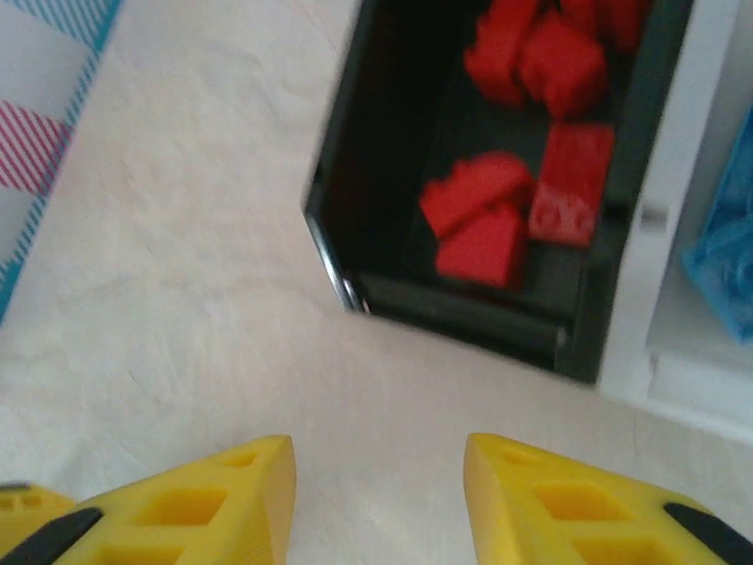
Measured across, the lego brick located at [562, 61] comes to 41 millimetres.
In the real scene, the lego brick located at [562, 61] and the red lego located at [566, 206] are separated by 59 millimetres, point to point.
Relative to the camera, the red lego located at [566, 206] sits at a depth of 192 millimetres.
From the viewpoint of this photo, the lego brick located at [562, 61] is 188 millimetres away.
